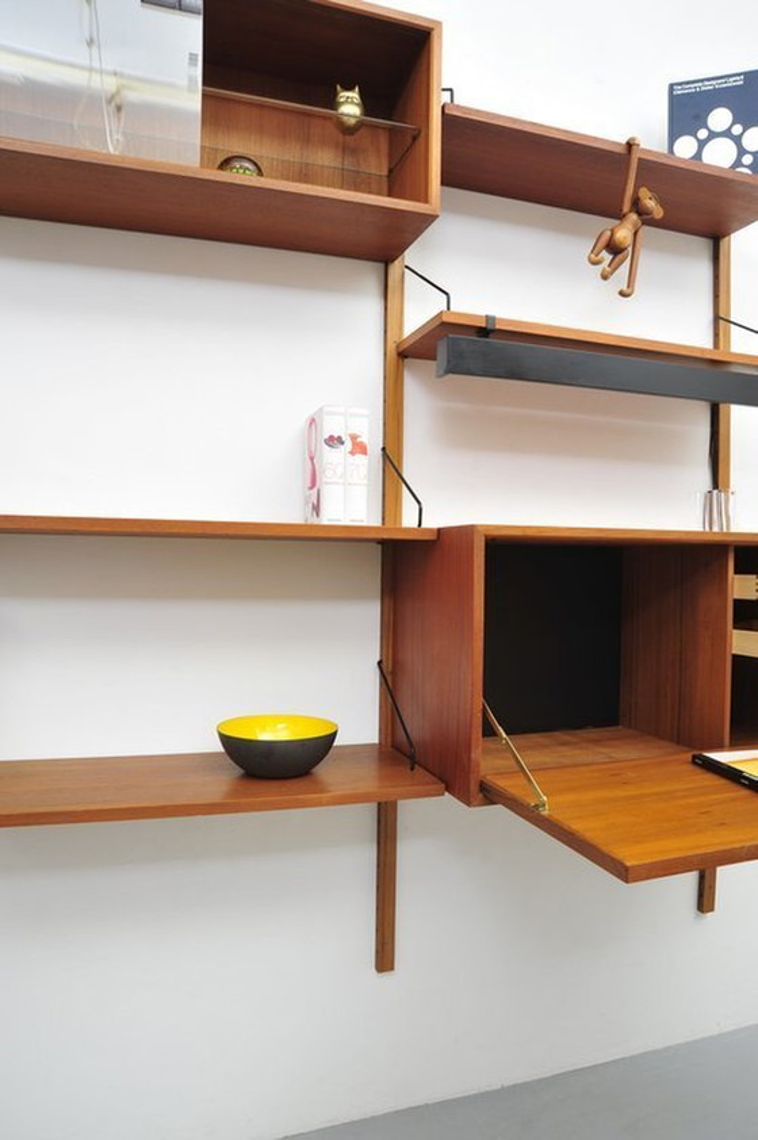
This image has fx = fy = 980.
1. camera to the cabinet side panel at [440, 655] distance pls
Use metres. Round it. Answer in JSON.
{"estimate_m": 1.6}
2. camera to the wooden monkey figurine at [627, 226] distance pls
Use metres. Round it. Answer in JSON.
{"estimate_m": 1.8}
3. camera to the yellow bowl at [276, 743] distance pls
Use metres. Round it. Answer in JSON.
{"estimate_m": 1.6}
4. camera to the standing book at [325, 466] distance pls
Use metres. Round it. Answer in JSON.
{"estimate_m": 1.6}
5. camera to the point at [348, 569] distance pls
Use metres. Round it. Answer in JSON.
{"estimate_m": 1.9}
